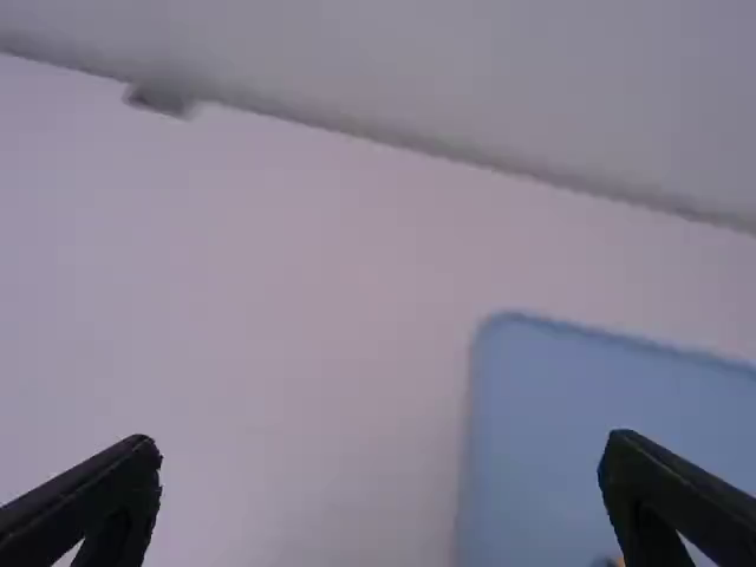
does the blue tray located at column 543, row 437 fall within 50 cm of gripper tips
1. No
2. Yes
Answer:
2. Yes
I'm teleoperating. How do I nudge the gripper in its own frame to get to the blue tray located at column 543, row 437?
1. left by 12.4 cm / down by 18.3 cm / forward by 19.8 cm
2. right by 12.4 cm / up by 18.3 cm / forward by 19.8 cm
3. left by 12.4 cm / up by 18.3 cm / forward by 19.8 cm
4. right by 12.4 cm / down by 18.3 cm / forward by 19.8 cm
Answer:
4. right by 12.4 cm / down by 18.3 cm / forward by 19.8 cm
